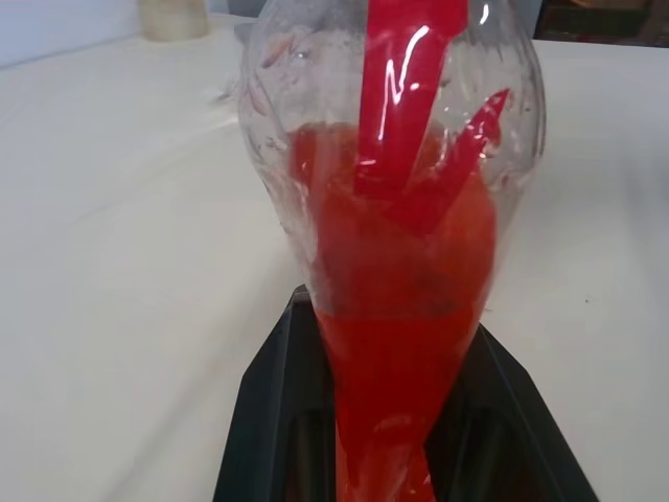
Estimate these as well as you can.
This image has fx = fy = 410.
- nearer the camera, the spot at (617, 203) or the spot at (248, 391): The spot at (248, 391).
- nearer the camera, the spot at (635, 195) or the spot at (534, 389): The spot at (534, 389).
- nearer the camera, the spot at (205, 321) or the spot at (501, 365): The spot at (501, 365).
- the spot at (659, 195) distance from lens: 26.5 centimetres.
